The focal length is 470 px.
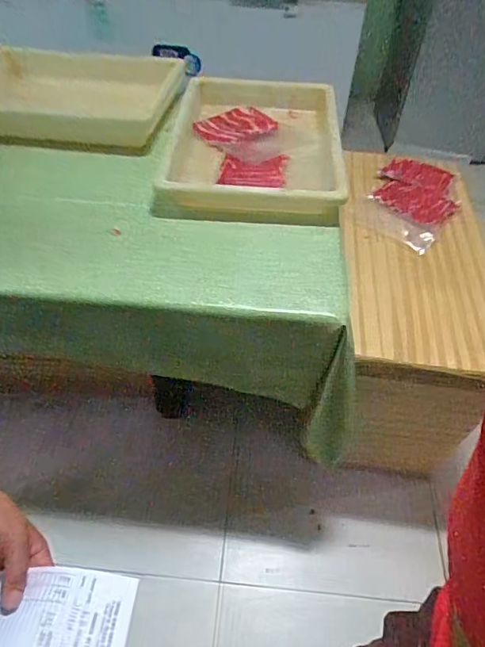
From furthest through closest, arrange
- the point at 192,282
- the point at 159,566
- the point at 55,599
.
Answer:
the point at 159,566 → the point at 192,282 → the point at 55,599

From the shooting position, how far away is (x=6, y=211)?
97.3cm

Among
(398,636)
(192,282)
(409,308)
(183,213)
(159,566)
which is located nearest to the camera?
(398,636)

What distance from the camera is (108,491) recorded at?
4.167 ft

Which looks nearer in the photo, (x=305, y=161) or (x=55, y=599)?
(x=55, y=599)

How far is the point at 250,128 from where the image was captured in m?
1.184

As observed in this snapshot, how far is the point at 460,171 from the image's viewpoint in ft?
4.614

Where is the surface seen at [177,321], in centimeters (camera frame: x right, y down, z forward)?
(-12.5, -0.4, 90.6)

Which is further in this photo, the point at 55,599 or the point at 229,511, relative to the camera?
the point at 229,511

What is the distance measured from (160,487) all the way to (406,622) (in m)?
0.787

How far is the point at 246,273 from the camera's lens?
0.916 meters

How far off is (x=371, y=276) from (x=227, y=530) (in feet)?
2.565

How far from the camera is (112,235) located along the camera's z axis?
0.970 metres

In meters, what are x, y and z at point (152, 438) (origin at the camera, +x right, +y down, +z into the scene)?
(-0.246, 0.316, 1.278)

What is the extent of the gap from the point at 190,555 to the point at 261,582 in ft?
0.644

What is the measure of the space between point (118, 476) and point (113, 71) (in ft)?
3.425

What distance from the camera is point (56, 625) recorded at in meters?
0.420

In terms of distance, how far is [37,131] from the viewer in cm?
108.5

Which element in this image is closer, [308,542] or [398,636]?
[398,636]

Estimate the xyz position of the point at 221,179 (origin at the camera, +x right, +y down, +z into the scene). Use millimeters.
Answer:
(-50, -342, 1111)

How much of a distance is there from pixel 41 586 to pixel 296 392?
0.664 metres

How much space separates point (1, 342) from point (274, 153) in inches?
32.26

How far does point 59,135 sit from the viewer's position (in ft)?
3.595
